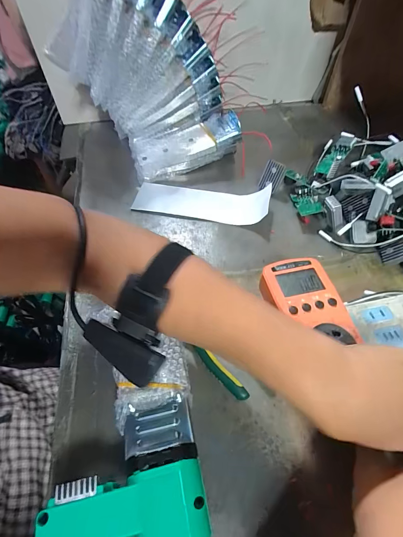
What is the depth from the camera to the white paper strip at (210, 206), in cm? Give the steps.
Opposite edges: (131, 204), (269, 205)
True size parallel to the image plane ~ 21.5 cm
Apparent size = sqrt((269 - 131)**2 + (205 - 204)**2) = 138 px
Focal length ~ 280 px
Distance = focal length * true size / apparent size = 280 * 21.5 / 138 = 43.6 cm
